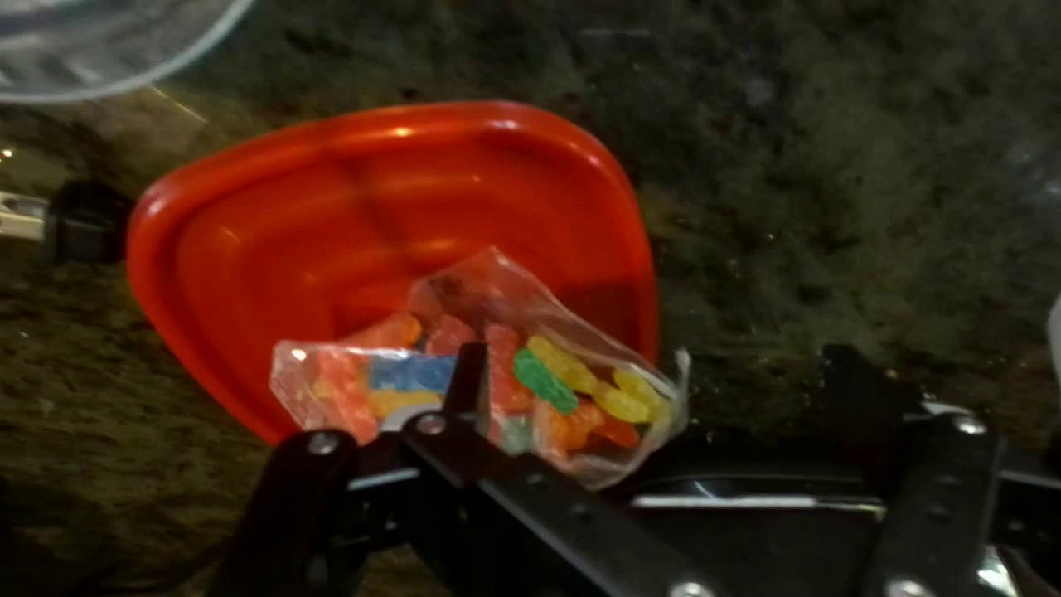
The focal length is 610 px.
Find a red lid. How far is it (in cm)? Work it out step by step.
Position in the image: (397, 199)
Opposite edges: (146, 315), (637, 207)
Span in pixels = √((637 - 146)² + (315 - 207)²) = 503 px
True span ≈ 15.1 cm
Distance from the camera = focal length × true span / span in pixels = 610 × 15.1 / 503 = 18.3 cm
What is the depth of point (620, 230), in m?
0.181
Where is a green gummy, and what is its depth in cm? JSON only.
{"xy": [544, 382], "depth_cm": 19.2}
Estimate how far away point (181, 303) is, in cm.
18.9
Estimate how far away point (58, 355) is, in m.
0.233
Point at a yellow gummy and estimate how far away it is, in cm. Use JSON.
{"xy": [622, 405], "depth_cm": 19.7}
